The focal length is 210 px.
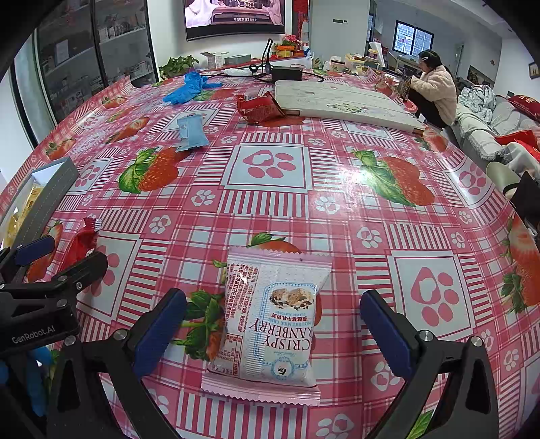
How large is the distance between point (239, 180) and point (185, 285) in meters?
0.095

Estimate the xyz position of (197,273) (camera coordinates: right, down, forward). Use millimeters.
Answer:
(-46, 26, 121)

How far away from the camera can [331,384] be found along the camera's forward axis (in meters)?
0.083

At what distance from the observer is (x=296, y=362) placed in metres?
0.077

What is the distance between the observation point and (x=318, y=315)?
0.349ft

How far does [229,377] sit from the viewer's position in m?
0.078

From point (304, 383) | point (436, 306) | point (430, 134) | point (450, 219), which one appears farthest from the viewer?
point (430, 134)

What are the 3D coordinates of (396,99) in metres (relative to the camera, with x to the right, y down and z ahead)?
(0.276, -0.294, 0.334)

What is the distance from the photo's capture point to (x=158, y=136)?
23.1 centimetres

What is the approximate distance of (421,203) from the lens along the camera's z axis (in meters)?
0.156

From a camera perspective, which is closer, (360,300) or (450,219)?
(360,300)

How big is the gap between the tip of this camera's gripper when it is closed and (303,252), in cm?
2.9

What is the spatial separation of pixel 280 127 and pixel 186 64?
2.043m

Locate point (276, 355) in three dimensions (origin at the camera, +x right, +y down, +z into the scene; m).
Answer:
(0.002, 0.054, 0.079)

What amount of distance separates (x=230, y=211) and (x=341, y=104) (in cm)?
25.3

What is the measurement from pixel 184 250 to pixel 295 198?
0.294ft

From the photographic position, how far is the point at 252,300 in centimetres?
9.5

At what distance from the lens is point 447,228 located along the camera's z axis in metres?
0.138

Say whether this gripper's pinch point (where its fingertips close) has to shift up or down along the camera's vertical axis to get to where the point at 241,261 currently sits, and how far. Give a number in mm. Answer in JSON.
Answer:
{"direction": "up", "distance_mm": 20}

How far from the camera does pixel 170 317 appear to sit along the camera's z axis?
0.087 metres

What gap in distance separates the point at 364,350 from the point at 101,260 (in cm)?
18.0

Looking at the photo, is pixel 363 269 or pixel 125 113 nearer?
pixel 363 269

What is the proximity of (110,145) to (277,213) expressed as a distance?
0.302 meters

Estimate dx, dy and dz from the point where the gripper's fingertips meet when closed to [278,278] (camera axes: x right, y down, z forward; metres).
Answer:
(0.002, -0.013, -0.026)

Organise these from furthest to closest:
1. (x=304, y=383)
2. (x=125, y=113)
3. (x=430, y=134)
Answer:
(x=125, y=113)
(x=430, y=134)
(x=304, y=383)

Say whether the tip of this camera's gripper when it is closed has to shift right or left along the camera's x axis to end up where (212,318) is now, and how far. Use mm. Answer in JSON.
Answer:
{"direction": "left", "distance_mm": 34}
